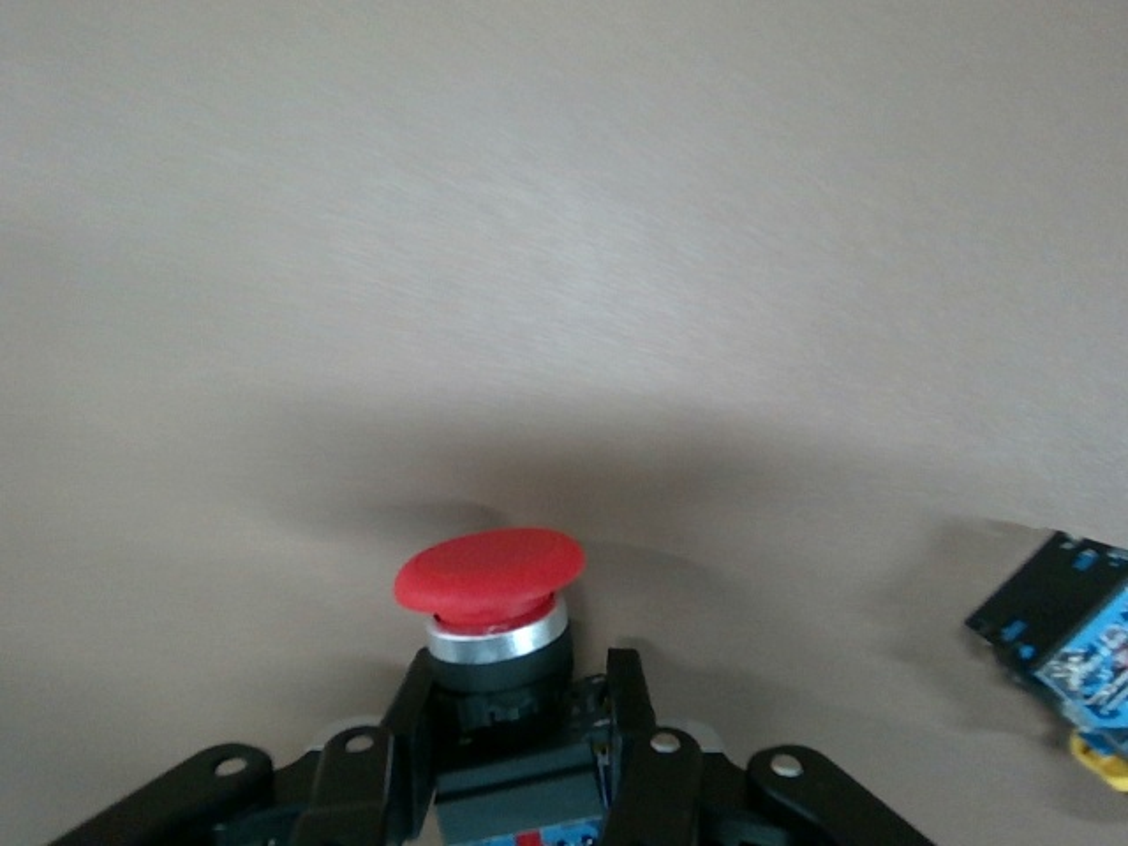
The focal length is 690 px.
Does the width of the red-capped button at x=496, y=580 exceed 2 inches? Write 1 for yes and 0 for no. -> 0
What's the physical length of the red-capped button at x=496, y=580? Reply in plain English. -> Measured end to end, the red-capped button at x=496, y=580 is approximately 1.4 inches.
